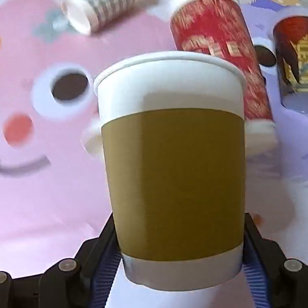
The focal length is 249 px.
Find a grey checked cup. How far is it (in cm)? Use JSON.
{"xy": [104, 0], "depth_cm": 25.0}
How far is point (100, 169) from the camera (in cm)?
22.8
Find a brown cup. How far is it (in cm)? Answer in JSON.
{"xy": [174, 169], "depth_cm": 8.5}
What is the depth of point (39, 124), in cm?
22.6
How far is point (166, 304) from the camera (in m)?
0.200
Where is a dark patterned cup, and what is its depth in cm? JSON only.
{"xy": [301, 64], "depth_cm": 26.1}
